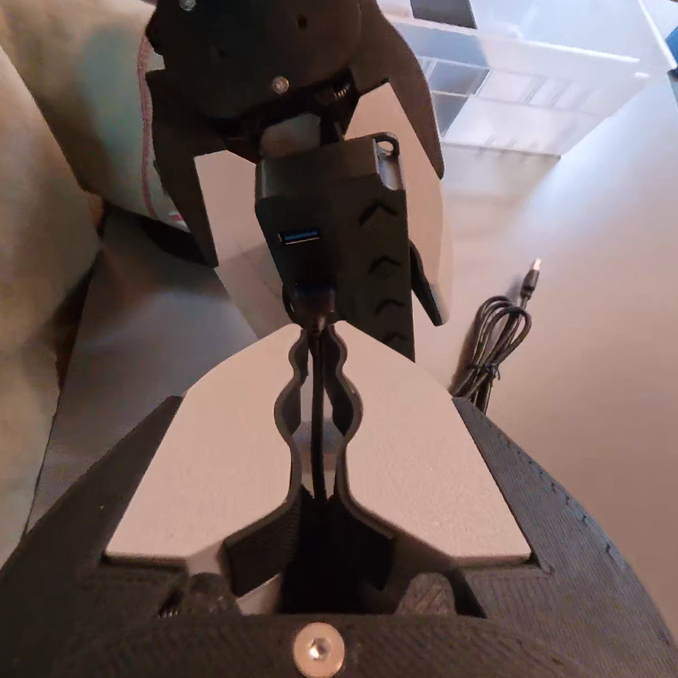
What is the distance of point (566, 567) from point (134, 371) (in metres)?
0.25

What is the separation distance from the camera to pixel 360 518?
69 millimetres

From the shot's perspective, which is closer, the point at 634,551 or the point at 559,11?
the point at 634,551

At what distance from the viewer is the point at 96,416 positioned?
24.3 centimetres

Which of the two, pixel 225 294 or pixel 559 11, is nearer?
pixel 225 294

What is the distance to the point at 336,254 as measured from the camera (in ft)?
0.46

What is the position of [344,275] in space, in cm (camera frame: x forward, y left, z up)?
(14.6, -0.1, 2.1)

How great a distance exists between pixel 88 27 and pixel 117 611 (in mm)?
275

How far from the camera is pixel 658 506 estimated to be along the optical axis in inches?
12.43

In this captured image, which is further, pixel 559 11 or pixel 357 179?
pixel 559 11

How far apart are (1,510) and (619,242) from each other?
49.6cm

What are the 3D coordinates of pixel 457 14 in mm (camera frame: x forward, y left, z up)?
(376, -97, 268)

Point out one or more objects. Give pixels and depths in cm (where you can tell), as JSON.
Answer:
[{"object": "grey table", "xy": [584, 395], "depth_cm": 33.7}, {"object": "coiled spare cable", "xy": [492, 339]}, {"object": "free blue port", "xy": [299, 237], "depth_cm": 13.3}, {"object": "black USB cable", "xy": [317, 418]}]

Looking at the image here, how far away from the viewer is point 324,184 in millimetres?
121

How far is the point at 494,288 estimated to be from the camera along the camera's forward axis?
0.35 meters

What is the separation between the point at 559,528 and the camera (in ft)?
0.23

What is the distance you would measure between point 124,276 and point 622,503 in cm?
37.5

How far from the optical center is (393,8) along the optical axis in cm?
46.6
